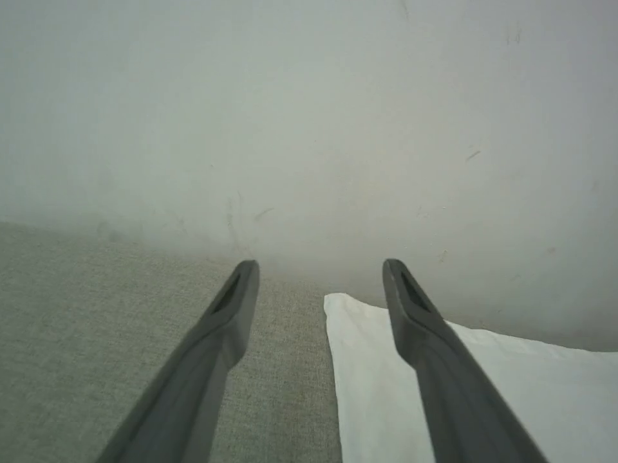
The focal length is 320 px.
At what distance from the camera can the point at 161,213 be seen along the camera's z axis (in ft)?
1.253

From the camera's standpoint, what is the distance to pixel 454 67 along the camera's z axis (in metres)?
0.264

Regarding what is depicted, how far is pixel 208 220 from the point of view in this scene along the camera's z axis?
38.1 cm

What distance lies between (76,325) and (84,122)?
0.231 meters

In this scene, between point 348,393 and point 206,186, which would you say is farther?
point 206,186

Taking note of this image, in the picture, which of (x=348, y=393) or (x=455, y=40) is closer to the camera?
(x=348, y=393)

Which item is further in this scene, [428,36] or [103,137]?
[103,137]

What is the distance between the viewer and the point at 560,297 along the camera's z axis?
386mm

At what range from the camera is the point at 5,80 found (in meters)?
0.310

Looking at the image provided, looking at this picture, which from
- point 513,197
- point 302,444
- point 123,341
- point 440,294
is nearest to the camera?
point 302,444

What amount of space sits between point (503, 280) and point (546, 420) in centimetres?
22.4

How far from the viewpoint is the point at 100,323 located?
0.656 ft

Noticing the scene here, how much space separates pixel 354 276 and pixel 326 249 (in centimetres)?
5.4

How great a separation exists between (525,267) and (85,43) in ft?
1.704

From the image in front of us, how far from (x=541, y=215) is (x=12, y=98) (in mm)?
566

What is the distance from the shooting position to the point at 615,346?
427 millimetres

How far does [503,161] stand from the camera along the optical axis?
0.301m

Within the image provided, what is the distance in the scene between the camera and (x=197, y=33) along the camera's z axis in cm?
27.3

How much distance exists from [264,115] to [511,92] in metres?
0.231

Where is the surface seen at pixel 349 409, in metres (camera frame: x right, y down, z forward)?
(0.022, 0.097, 0.173)

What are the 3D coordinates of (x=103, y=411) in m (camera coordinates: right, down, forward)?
(-0.100, 0.087, 0.159)

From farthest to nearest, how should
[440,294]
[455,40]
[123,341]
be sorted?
[440,294]
[455,40]
[123,341]

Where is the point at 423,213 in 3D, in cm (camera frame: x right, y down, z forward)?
(12.8, -2.0, 34.3)
